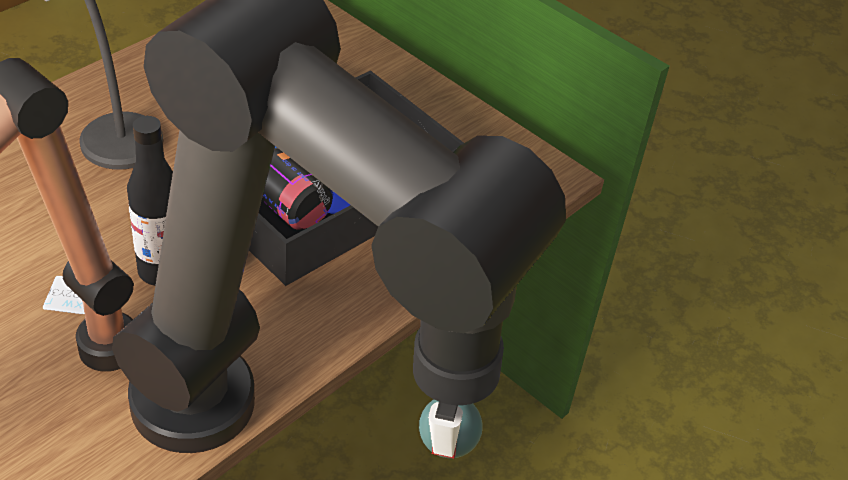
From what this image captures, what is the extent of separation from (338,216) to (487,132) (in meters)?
0.343

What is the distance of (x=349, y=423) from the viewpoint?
2049 millimetres

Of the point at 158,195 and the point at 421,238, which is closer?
the point at 421,238

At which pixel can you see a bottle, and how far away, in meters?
(148, 196), 1.322 meters

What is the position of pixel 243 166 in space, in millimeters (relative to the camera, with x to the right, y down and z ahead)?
(-148, -60, 956)

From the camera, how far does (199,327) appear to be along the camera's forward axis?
1138 mm

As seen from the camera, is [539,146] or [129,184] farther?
[539,146]

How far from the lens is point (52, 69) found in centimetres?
266.6

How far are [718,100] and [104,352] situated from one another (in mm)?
1893

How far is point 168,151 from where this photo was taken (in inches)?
62.84

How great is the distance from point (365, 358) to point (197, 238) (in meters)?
0.404

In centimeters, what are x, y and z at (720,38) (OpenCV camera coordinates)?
(75.8, -51.5, 298.5)

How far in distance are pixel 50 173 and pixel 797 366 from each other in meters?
1.584

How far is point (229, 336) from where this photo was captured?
47.28 inches

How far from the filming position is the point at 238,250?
1.059 meters

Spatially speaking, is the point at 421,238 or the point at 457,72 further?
the point at 457,72

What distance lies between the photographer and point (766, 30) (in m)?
3.028

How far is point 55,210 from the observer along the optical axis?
3.743ft
